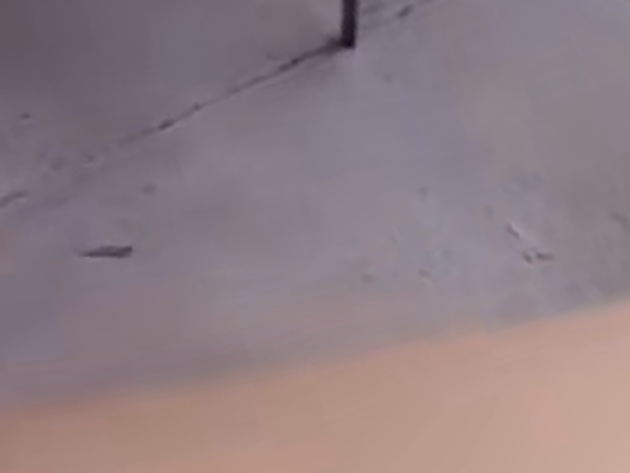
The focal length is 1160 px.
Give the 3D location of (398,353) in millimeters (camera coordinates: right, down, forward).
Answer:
(88, 125, 1247)

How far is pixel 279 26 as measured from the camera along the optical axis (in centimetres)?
191.4

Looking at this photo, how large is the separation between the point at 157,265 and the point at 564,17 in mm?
840

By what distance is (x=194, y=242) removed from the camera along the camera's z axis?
1584mm

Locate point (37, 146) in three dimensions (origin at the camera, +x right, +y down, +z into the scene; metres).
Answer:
(-0.406, -0.131, 1.678)

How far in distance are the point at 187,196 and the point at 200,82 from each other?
291 mm

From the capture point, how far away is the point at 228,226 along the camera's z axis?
1.62m

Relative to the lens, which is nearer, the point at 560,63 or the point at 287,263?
the point at 287,263

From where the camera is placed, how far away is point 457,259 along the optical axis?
1.61 metres

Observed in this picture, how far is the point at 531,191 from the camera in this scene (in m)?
1.65

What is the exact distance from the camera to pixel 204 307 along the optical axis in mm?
1496

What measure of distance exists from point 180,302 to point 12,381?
23.4cm

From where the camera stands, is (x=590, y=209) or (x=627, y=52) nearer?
(x=590, y=209)

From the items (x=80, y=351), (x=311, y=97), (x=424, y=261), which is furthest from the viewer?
(x=311, y=97)

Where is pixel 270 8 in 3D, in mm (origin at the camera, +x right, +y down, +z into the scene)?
(-75, -380, 1928)

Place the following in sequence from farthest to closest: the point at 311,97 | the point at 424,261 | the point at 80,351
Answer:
the point at 311,97 → the point at 424,261 → the point at 80,351

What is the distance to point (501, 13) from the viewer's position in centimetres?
196.1

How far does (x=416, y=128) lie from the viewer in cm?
175.8

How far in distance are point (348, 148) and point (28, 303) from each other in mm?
533

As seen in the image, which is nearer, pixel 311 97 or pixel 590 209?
pixel 590 209

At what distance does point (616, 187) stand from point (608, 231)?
74 millimetres

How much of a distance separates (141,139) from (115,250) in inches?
8.92

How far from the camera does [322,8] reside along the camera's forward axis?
6.297ft
